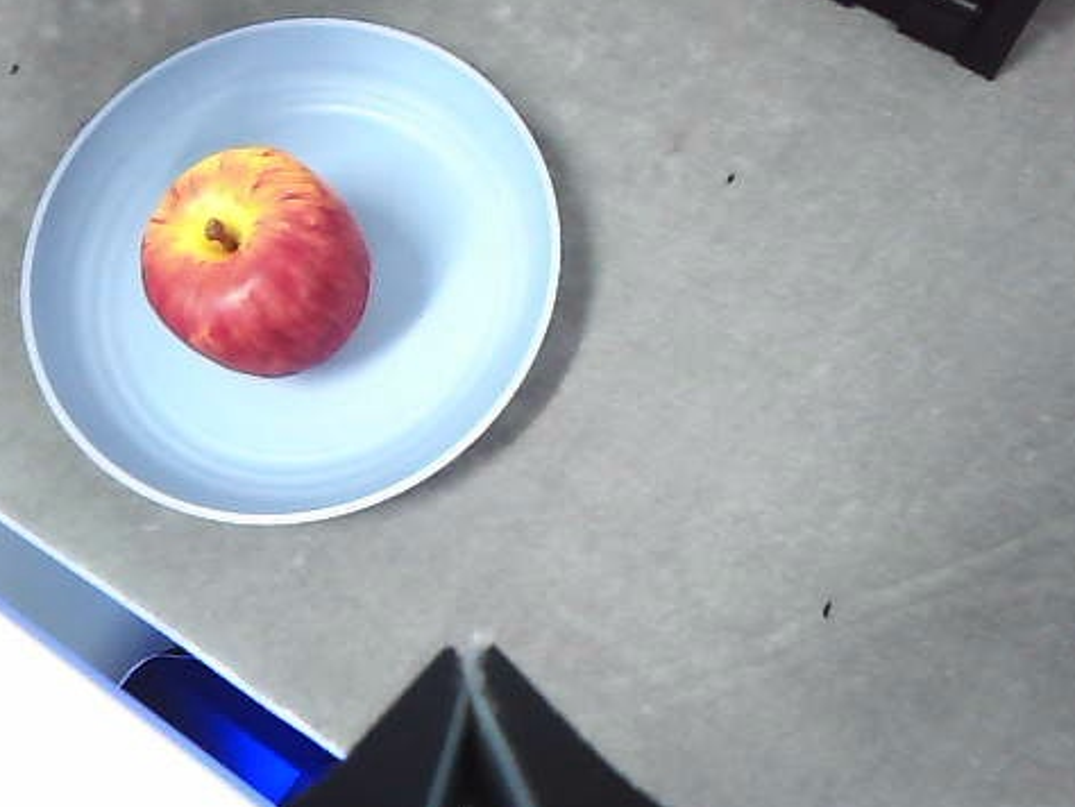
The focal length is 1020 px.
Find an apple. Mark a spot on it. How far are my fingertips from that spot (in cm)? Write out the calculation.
Where the fingertips would meet: at (472, 672), depth ≈ 13.4 cm
Apple: at (252, 261), depth ≈ 32.3 cm
Forward = object depth - fingertip depth = 32.3 - 13.4 = 18.9 cm
Right of the fingertips ≈ -7.0 cm
Down from the fingertips ≈ -9.3 cm
Total distance = sqrt(forward^2 + right^2 + down^2) = sqrt(18.9^2 + (-7.0)^2 + (-9.3)^2) = 22.2 cm
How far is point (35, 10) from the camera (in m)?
0.44
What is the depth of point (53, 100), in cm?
42.6
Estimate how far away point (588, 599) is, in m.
0.35
